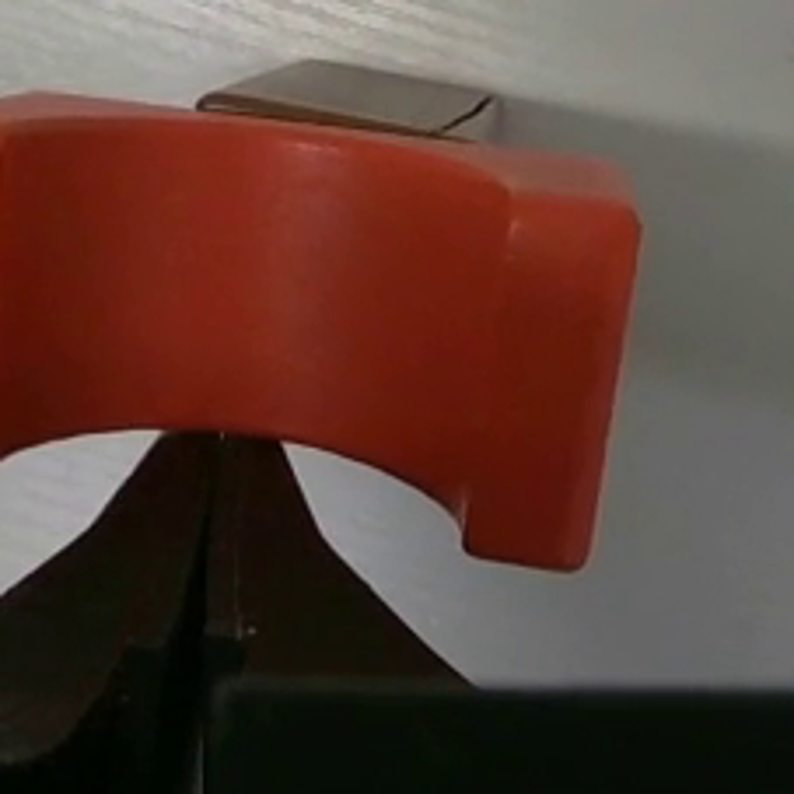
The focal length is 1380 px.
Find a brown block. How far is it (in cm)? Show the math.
Location: (344, 96)
Edge pixels: (235, 81), (502, 116)
Span in the image = √((502 - 235)² + (116 - 81)²) = 269 px
Actual span ≈ 3.6 cm
Distance from the camera = focal length × actual span / span in the image = 1380 × 3.6 / 269 = 18.5 cm
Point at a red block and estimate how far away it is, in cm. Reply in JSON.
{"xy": [267, 309], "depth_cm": 12.2}
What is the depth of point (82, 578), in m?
0.096
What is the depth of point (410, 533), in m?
0.203
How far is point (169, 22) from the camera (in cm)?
19.4
